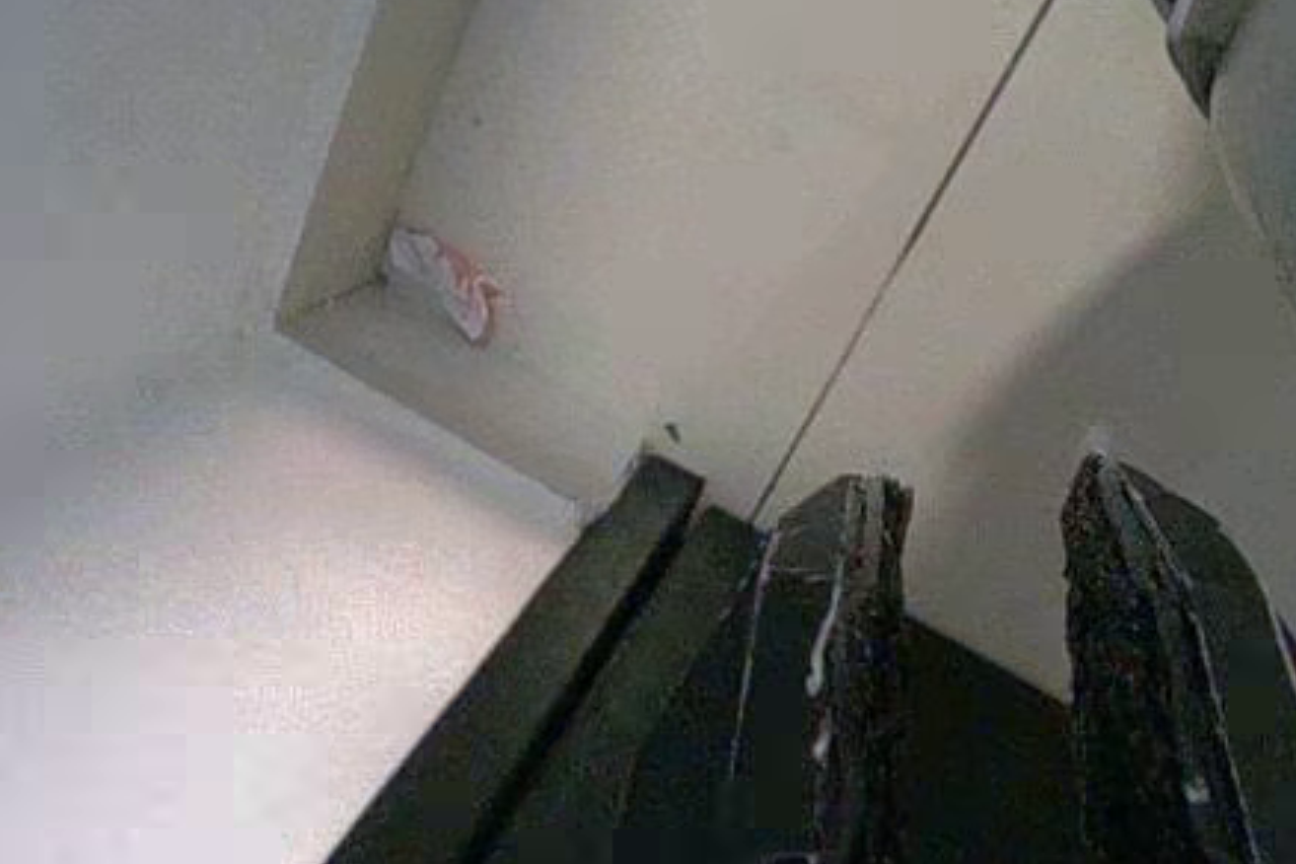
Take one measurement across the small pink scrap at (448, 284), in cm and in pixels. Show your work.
Actual size: about 7.6 cm
Edges: (390, 239), (493, 320)
Apparent size = sqrt((493 - 390)^2 + (320 - 239)^2) = 131 px
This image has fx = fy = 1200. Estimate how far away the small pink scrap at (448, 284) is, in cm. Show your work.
Distance = focal length * actual size / apparent size = 1200 * 7.6 / 131 = 69.6 cm
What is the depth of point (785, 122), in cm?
62.7
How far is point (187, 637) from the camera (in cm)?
45.3
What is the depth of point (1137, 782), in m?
0.079
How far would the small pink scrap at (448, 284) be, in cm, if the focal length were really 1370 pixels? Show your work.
Distance = focal length * actual size / apparent size = 1370 * 7.6 / 131 = 79.5 cm
